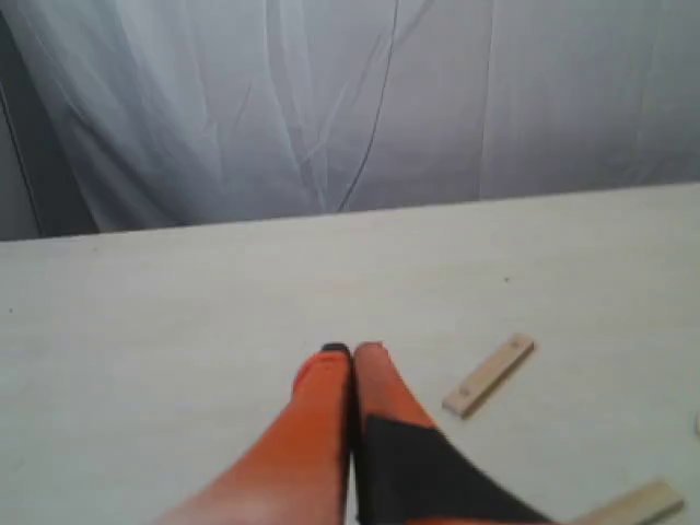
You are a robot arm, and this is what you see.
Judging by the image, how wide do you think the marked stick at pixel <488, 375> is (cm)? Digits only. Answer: 2.2
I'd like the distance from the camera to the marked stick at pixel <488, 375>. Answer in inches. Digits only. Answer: 16.6
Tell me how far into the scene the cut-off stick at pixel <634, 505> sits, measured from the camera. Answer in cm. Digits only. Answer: 32.1
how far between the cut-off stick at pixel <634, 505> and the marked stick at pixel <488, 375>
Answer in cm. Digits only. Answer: 12.8
